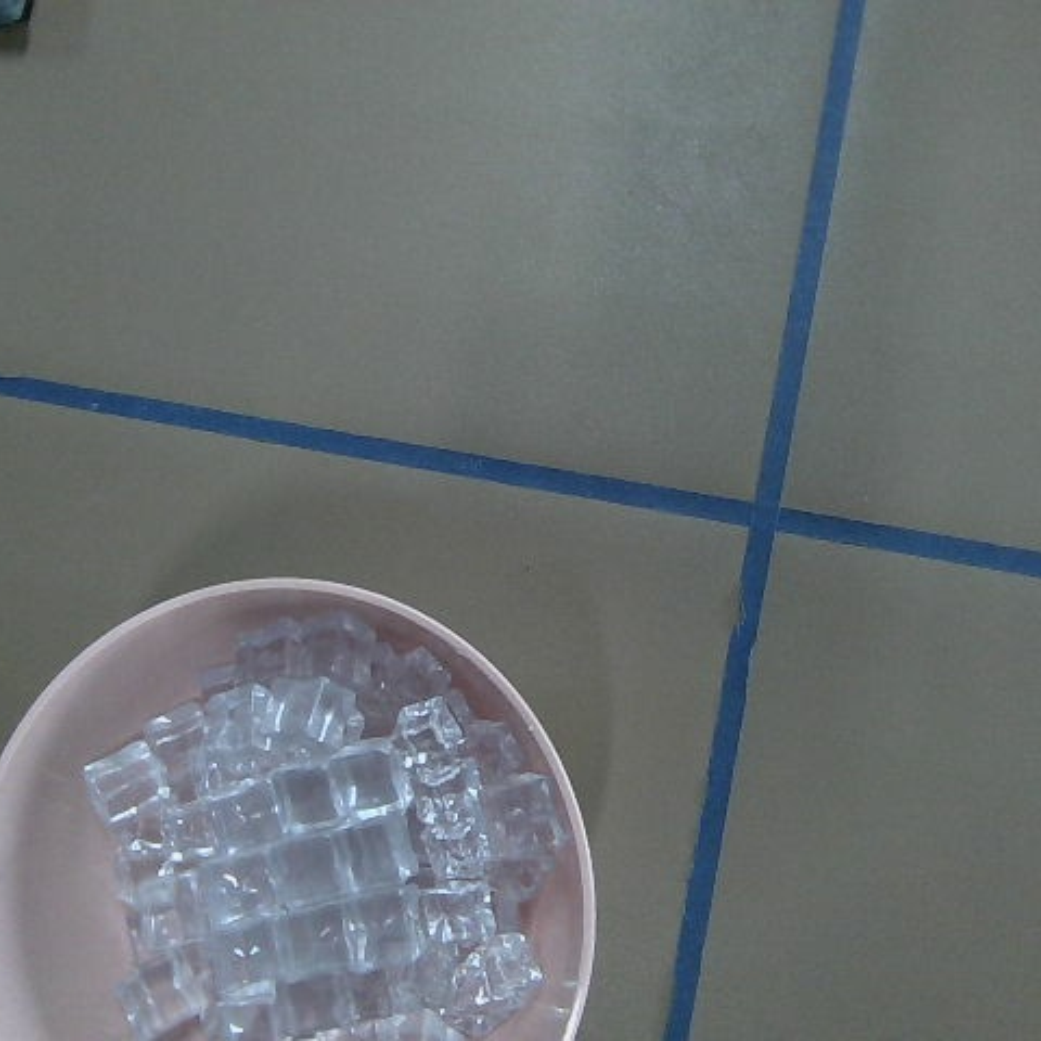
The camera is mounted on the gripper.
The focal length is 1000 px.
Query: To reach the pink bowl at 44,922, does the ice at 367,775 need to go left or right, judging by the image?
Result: left
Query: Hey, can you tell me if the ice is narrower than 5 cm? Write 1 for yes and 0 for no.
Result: 1
